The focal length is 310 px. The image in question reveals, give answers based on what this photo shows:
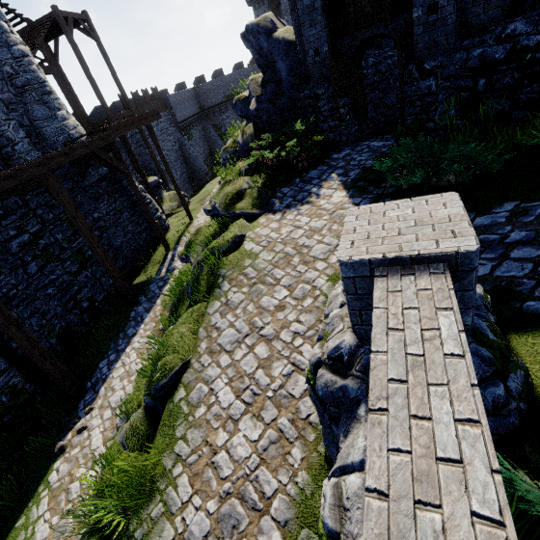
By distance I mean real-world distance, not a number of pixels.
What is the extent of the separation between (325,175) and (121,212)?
10.6m

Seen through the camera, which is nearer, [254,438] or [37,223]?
[254,438]

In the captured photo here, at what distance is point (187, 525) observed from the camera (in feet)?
13.7

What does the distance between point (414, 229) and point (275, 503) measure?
3.86m

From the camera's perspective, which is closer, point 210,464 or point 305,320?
point 210,464

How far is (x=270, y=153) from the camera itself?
965 centimetres

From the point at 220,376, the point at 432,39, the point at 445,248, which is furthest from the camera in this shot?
the point at 432,39

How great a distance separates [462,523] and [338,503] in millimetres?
1504

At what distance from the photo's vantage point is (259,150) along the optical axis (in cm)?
1112

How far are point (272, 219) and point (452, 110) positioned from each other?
206 inches

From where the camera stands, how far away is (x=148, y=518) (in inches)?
173

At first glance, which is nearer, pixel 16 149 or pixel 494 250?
pixel 494 250

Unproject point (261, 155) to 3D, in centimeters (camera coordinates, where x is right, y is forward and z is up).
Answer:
(-29, 1009, 372)

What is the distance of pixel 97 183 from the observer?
47.1 ft

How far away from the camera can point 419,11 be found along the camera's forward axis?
304 inches

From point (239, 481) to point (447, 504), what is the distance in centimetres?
389

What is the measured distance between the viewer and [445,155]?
5.95 m

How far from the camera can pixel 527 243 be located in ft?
13.6

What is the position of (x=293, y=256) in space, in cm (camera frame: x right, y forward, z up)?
(54, 728, 33)

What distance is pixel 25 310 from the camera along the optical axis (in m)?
9.68

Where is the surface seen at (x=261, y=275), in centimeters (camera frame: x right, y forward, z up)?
(-20, 717, -12)

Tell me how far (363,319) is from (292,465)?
2.68 m

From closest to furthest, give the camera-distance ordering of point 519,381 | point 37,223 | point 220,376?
point 519,381 < point 220,376 < point 37,223
